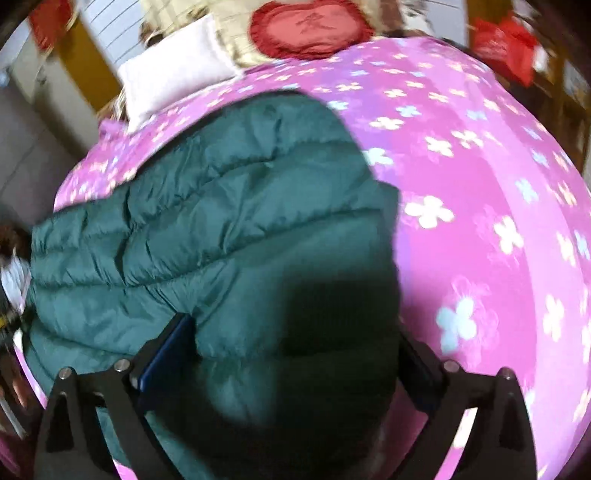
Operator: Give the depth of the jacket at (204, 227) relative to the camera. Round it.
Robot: 10 centimetres
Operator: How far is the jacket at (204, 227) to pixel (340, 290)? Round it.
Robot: 7 centimetres
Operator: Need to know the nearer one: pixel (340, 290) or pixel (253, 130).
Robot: Pixel (340, 290)
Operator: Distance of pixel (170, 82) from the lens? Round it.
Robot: 54 centimetres
